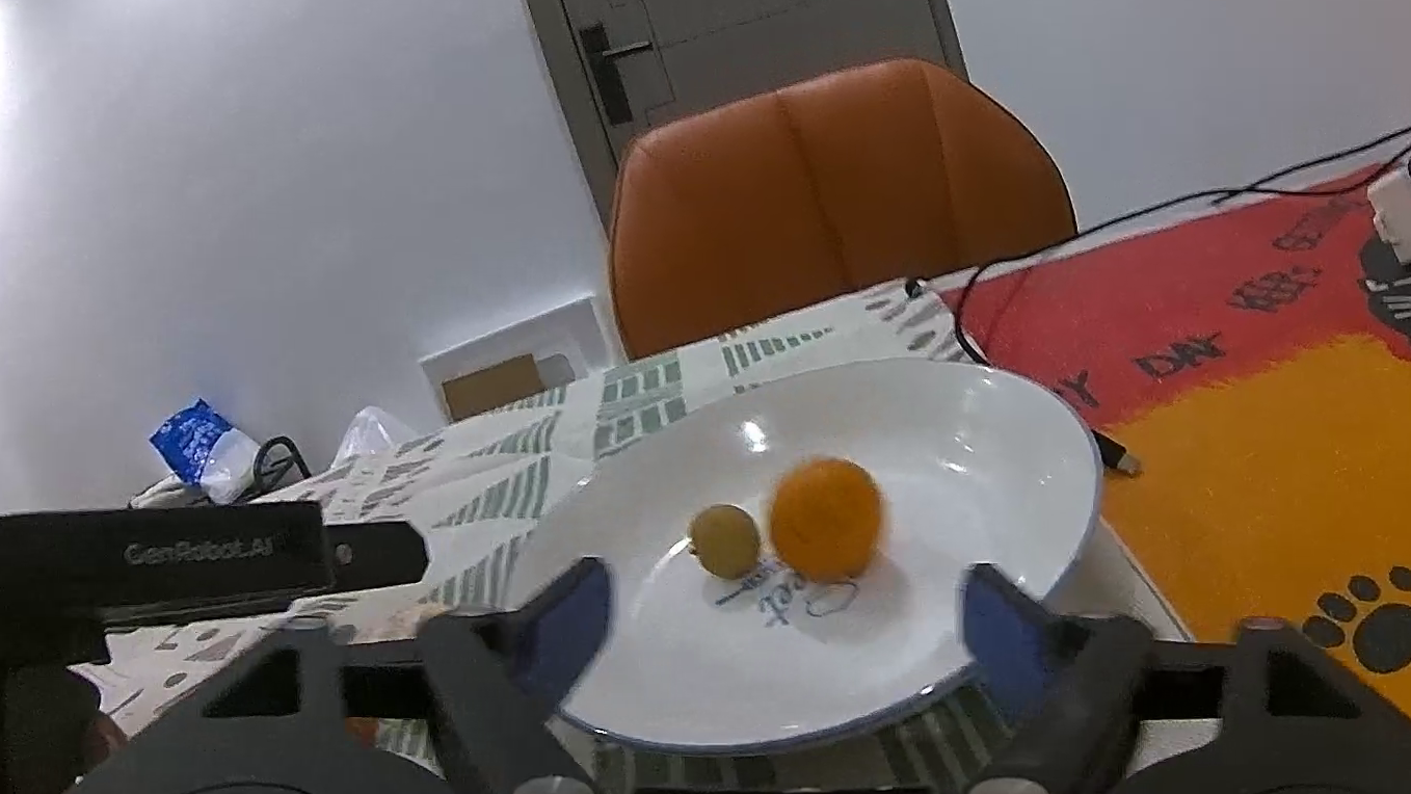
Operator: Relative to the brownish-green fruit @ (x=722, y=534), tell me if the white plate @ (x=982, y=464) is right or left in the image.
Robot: right
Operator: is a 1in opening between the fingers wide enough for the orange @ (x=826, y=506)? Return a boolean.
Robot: false
